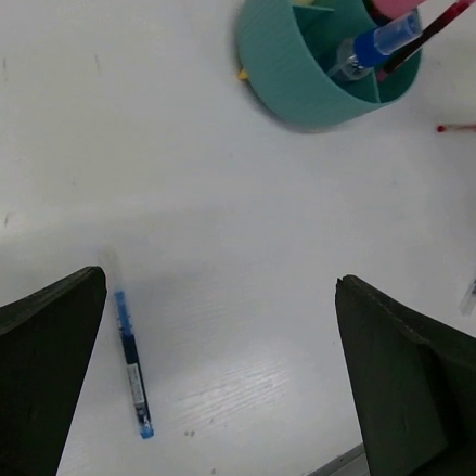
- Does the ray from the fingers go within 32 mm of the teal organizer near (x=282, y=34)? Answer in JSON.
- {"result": false}
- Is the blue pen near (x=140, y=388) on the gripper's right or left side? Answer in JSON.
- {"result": "left"}
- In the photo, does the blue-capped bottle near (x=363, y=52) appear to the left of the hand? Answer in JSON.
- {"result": false}
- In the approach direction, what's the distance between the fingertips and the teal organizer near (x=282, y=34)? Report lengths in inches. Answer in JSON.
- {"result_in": 9.2}
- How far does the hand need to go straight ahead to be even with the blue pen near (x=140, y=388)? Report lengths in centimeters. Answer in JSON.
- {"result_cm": 2.8}
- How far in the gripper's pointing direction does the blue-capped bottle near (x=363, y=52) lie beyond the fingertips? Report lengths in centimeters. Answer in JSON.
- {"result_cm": 19.9}
